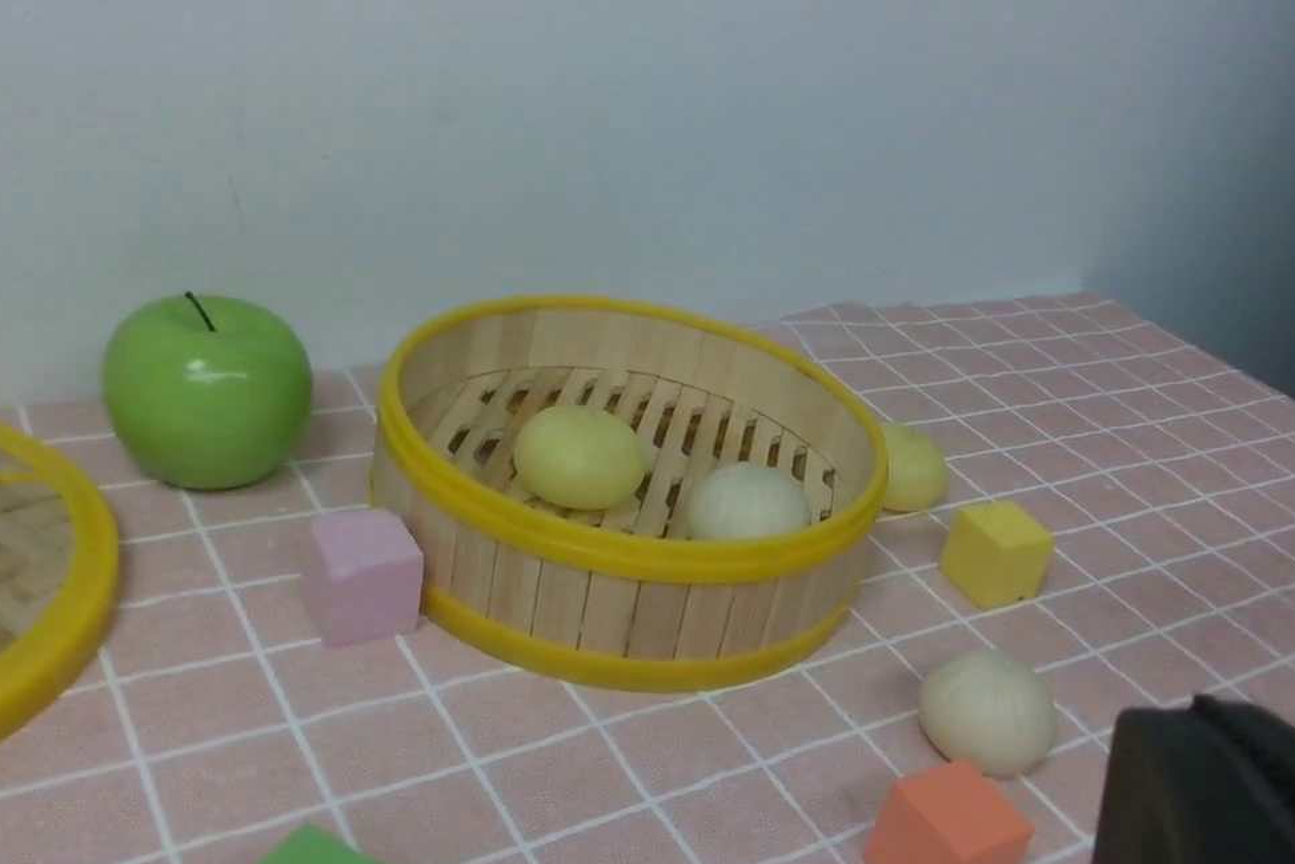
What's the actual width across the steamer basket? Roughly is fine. ~200 mm.
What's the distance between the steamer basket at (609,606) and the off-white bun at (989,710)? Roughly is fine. ~145 mm.
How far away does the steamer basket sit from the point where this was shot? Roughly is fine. ~436 mm.
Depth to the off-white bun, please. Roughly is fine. ~445 mm.
